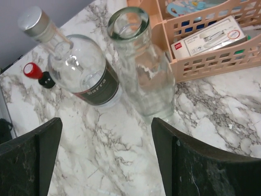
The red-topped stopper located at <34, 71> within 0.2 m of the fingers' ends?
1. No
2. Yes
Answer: 1
